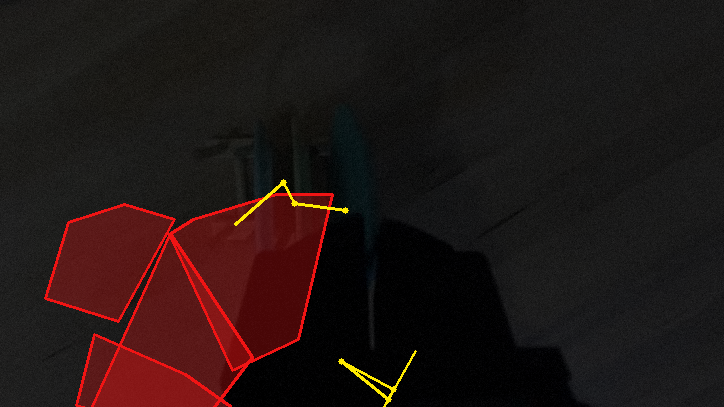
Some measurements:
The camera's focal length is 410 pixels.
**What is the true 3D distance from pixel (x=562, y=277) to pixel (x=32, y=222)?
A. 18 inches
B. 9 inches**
A

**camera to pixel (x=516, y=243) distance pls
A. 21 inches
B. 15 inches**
B

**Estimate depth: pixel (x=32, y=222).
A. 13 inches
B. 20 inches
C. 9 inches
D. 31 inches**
A

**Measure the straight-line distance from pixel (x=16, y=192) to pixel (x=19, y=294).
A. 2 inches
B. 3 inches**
B

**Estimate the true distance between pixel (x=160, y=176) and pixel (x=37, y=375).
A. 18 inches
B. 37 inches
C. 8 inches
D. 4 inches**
C

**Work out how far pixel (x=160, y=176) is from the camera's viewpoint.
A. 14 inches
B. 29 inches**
A

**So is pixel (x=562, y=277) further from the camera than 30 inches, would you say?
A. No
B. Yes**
A

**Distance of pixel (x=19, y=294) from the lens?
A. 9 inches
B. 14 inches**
B

